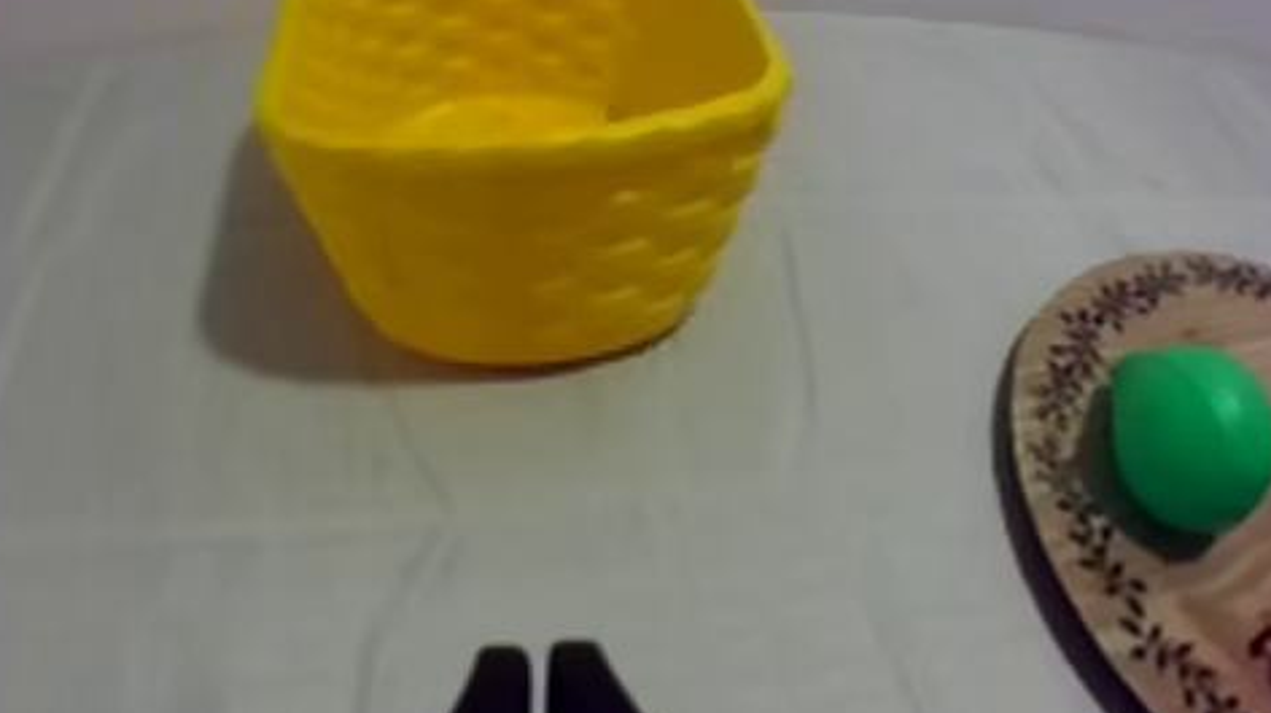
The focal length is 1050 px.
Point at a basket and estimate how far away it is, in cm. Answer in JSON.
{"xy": [521, 205], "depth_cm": 32.7}
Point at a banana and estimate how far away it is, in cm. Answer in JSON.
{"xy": [488, 111], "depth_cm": 51.8}
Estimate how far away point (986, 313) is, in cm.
43.0
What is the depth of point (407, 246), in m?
0.345
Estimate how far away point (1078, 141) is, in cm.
53.1
